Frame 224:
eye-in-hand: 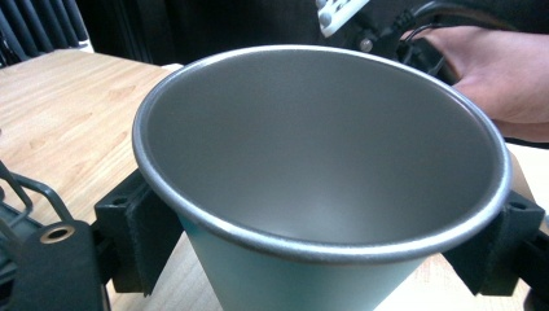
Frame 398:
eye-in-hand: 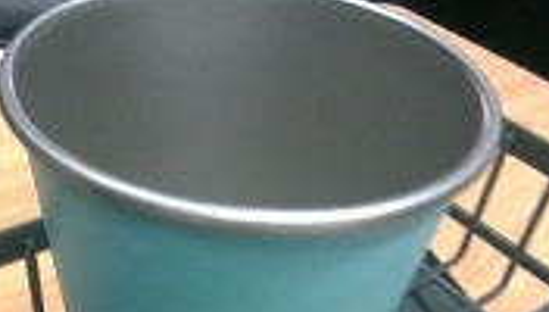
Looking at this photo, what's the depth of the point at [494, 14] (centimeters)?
148.3 cm.
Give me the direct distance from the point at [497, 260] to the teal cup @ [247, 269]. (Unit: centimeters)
26.4 cm.
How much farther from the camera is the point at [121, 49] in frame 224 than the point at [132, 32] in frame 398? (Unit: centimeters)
104.2 cm.
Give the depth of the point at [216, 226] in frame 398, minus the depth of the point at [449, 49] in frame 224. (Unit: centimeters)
-9.0 cm.
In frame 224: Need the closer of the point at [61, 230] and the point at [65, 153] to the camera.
The point at [61, 230].
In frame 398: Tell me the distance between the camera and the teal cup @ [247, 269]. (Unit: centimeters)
9.6 cm.
